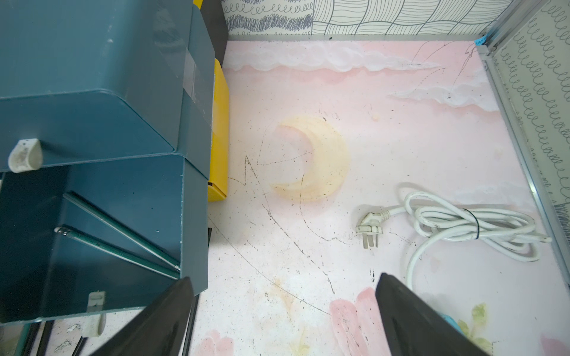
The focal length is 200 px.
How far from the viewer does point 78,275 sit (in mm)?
220

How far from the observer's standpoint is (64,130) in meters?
0.138

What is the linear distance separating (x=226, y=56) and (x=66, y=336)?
0.501 metres

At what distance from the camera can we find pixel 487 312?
0.255 meters

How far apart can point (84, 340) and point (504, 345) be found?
0.532m

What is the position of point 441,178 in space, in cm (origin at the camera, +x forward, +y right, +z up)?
(31.8, 25.3, -0.7)

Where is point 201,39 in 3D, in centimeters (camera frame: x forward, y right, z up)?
(25.3, -10.2, 15.9)

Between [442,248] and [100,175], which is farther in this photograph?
[442,248]

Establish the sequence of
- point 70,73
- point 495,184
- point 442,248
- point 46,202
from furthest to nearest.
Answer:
point 495,184, point 442,248, point 46,202, point 70,73

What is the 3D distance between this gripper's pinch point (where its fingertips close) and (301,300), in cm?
20.7

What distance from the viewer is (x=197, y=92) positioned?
22.6cm

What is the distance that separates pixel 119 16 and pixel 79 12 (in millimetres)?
31

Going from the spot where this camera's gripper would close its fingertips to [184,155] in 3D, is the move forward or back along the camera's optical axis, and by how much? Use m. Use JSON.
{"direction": "forward", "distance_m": 0.091}

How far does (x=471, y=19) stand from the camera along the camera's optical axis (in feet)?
1.375

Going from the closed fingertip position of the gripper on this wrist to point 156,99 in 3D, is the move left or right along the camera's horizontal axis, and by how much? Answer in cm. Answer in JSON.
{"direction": "left", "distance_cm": 9.4}

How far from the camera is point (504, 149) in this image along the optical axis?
1.085ft

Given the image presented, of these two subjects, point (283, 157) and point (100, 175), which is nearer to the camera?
point (100, 175)

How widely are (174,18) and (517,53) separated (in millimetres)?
624

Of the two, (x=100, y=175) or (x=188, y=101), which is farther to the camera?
(x=100, y=175)

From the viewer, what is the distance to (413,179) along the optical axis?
0.320m

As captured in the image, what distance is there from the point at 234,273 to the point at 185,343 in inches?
3.72

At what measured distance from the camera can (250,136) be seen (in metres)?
0.362

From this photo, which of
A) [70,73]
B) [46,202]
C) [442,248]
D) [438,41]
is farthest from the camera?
[438,41]

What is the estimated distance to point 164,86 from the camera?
161 mm

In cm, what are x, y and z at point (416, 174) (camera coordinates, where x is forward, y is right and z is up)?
(32.3, 21.8, -0.1)

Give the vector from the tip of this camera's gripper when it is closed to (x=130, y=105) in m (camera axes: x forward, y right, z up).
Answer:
(0.028, -0.094, 0.090)

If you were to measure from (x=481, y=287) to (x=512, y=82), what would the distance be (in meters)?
0.412
